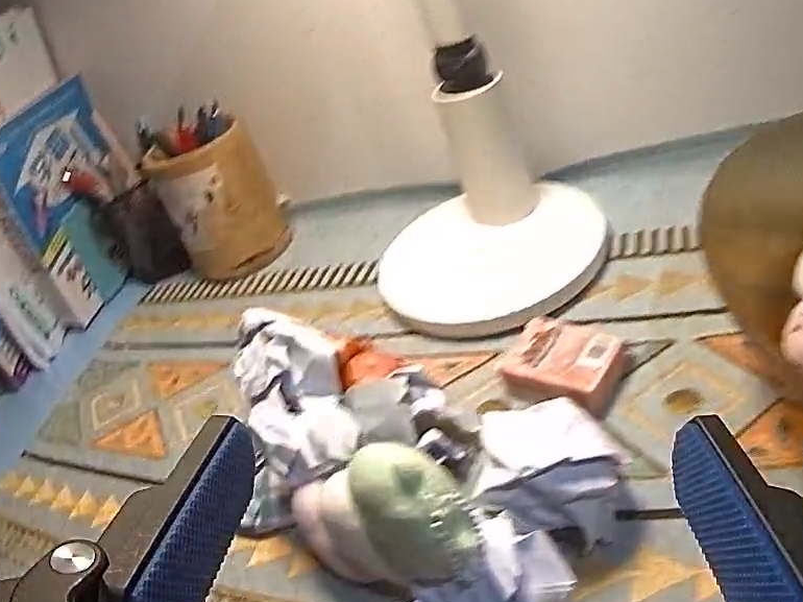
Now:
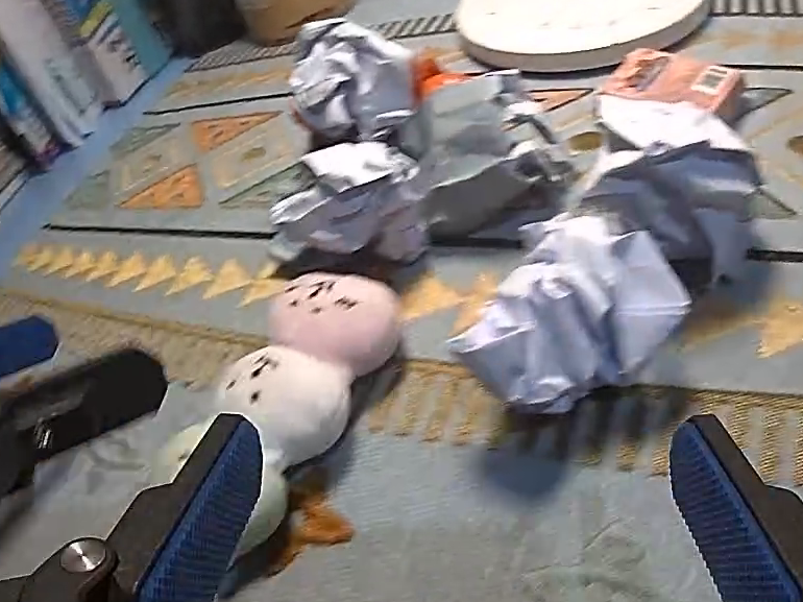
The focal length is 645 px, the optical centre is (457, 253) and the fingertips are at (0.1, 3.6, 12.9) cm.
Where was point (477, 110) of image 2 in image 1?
[388, 409]
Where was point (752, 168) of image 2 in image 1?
[612, 464]
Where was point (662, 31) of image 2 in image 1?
[561, 291]
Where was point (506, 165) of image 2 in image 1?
[416, 452]
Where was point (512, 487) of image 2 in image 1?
out of view
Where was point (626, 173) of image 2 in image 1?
[505, 486]
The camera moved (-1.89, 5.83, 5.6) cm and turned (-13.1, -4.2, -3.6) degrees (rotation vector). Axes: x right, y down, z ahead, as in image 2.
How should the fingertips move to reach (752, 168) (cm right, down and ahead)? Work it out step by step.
In image 1: (612, 464)
Lens distortion: too large to triangulate
Depth ≈ 19.1 cm
Right of the camera ≈ 9.5 cm
Down from the camera ≈ -2.8 cm
From the fingertips = (right, down, depth) - fingertips = (9.5, -2.8, 19.1) - (0.1, 3.6, 12.9) = (9.4, -6.4, 6.2) cm
Between the fingers? no
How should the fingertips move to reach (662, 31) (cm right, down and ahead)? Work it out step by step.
In image 1: (561, 291)
Lens distortion: too large to triangulate
Depth ≈ 31.2 cm
Right of the camera ≈ 10.8 cm
Down from the camera ≈ -11.7 cm
From the fingertips = (right, down, depth) - fingertips = (10.8, -11.7, 31.2) - (0.1, 3.6, 12.9) = (10.7, -15.3, 18.3) cm
Between the fingers? no
